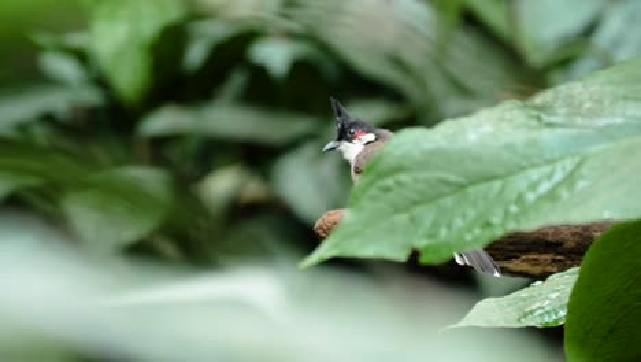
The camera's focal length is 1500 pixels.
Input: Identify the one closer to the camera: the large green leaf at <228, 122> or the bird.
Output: the bird
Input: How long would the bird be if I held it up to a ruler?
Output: 0.20 metres
